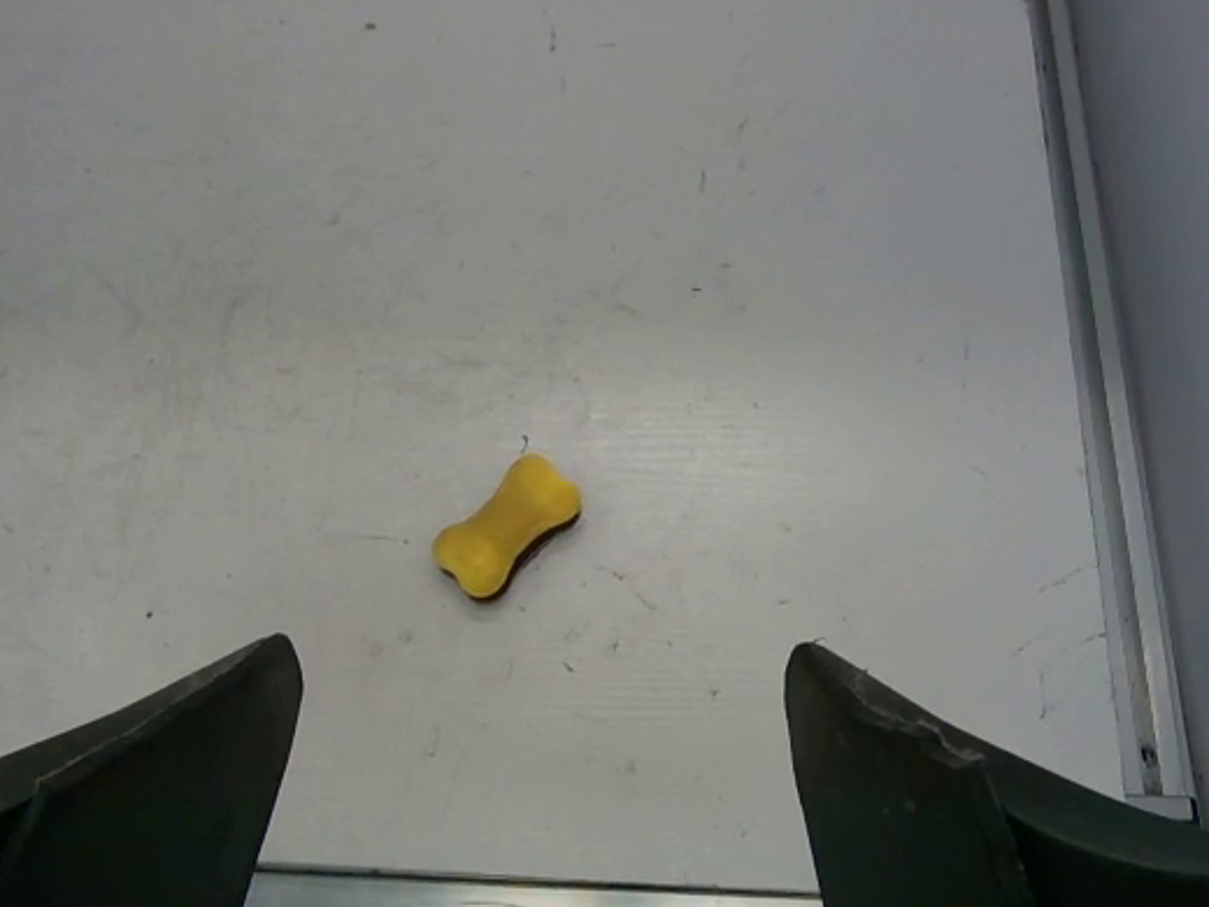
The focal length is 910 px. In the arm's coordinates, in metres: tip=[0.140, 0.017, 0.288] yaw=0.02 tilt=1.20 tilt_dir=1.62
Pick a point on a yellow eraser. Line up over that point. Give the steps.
Yellow eraser: pixel (533, 501)
Going straight down, the gripper lands at: (607, 784)
Offset right in the image ≈ -0.034 m
Offset up in the image ≈ 0.131 m
Image right, in the arm's axes = (cos(yaw), sin(yaw)) = (cos(0.02), sin(0.02)) = (1.000, 0.020)
Image up, in the arm's axes = (-sin(yaw), cos(yaw)) = (-0.020, 1.000)
Move = offset right × image right + offset up × image up = -0.034 × (1.000, 0.020) + 0.131 × (-0.020, 1.000) = (-0.037, 0.130) m
Target = tip + move = (0.140, 0.017) + (-0.037, 0.130) = (0.103, 0.147) m
Distance to move = √((-0.037)² + 0.130²) = 0.135 m
Lined up to begin with (within 0.02 m)? 0.135 ≥ 0.02, so no
